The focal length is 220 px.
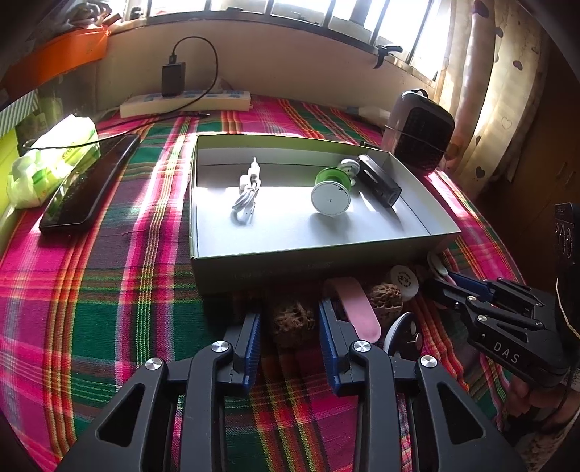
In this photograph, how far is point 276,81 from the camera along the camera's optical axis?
42.8 cm

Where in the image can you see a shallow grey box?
(439, 229)

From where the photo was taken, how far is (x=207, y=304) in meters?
0.124

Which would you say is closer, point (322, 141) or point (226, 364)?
point (226, 364)

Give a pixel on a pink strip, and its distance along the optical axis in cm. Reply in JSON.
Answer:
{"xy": [357, 309], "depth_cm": 11.9}

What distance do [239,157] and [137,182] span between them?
0.352ft

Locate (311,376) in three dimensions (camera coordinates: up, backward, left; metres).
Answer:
(-0.073, -0.110, -0.012)

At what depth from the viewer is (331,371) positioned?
0.075m

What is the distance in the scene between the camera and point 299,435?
0.086 m

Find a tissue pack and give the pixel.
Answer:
[54, 156]

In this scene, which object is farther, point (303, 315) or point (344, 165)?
point (344, 165)

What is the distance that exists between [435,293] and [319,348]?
0.109 m

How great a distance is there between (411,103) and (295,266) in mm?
306

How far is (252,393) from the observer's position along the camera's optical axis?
0.319 feet

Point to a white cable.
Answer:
[247, 192]

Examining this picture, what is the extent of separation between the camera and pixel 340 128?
0.397m

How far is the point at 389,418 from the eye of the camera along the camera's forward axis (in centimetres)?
4.4

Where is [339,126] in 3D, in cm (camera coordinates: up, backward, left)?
(24.5, -40.4, -10.2)

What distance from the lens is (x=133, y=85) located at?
0.316 m

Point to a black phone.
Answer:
[91, 189]

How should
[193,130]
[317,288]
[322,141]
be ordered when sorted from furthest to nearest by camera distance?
1. [193,130]
2. [322,141]
3. [317,288]

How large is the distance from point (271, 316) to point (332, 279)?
44 mm
